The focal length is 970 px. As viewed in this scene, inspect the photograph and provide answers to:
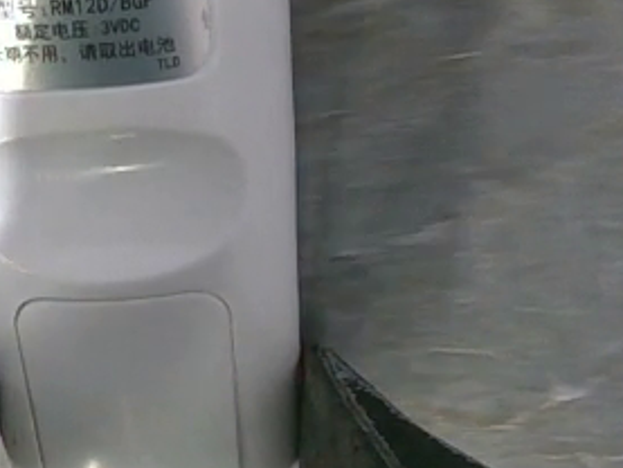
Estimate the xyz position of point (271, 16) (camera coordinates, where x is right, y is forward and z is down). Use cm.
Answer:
(-0.5, 11.1, -2.4)

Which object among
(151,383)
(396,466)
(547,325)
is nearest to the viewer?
(396,466)

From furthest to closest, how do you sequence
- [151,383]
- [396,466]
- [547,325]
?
[547,325] → [151,383] → [396,466]

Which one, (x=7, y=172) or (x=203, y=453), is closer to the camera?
(x=7, y=172)

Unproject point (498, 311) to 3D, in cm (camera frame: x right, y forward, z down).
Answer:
(2.7, 15.1, 1.2)

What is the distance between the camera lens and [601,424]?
16.4 centimetres

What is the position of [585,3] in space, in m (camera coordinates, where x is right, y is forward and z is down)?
(0.034, 0.129, -0.029)

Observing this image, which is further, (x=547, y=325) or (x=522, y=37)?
(x=547, y=325)

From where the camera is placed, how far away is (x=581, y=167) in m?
0.141

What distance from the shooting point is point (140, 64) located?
0.350 feet

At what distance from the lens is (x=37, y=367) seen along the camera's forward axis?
0.124 meters

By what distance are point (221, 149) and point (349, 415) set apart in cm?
3.4

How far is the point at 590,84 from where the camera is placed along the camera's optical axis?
0.442 ft

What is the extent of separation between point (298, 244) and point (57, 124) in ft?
0.147

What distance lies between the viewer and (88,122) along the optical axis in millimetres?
109

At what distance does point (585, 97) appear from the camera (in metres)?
0.136

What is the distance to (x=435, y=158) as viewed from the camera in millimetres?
138

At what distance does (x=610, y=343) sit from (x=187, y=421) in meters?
0.068

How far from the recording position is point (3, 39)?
0.341 feet

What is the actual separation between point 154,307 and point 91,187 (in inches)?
0.69

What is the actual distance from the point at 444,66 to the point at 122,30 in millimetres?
46

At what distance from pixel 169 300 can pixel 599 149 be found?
63 millimetres

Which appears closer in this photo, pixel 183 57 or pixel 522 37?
pixel 183 57
